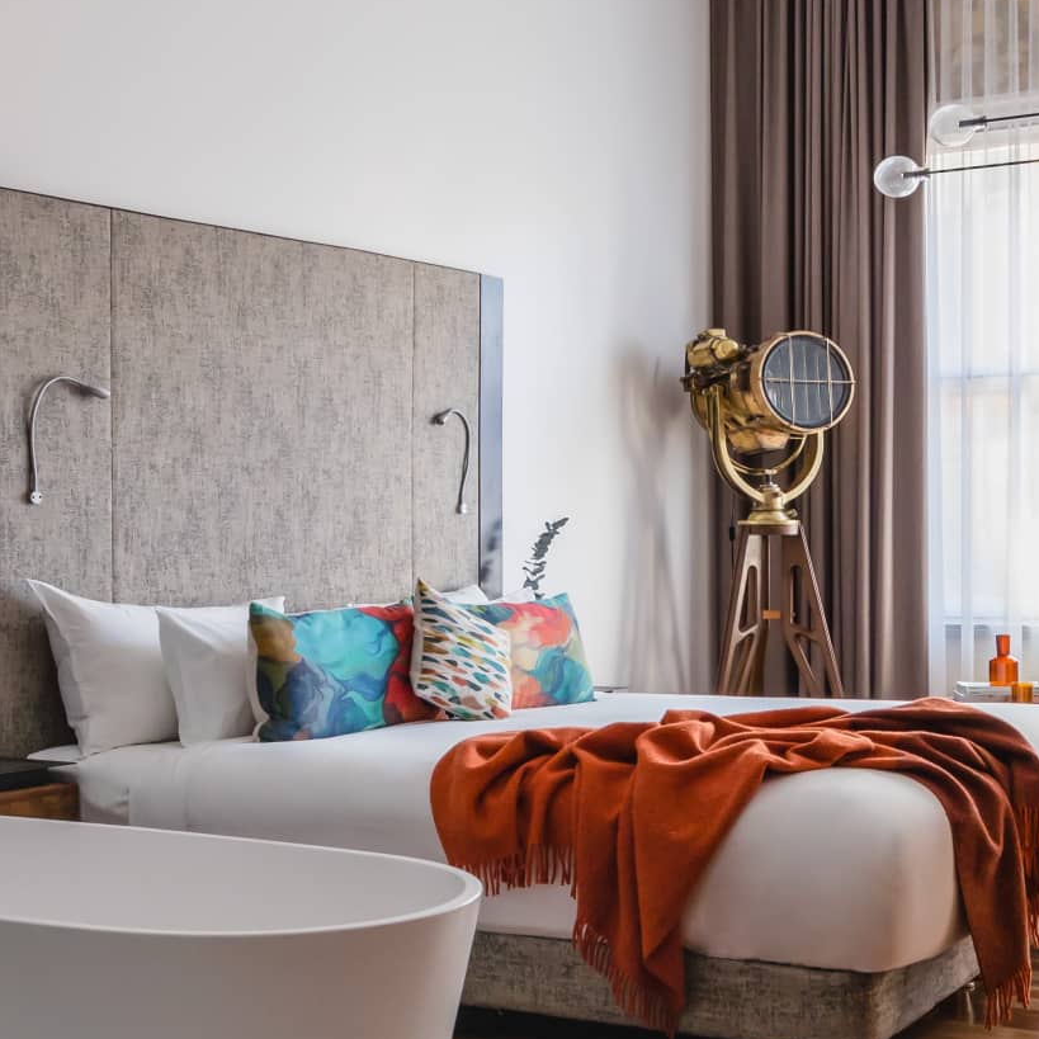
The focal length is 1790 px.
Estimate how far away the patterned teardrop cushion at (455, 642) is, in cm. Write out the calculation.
Edge pixels: (461, 594), (461, 720)
Physical span ~ 31.0 cm
Span in pixels = 720 - 594 = 126 px
Distance from the camera = focal length * physical span / span in pixels = 1790 * 31.0 / 126 = 440.4 cm
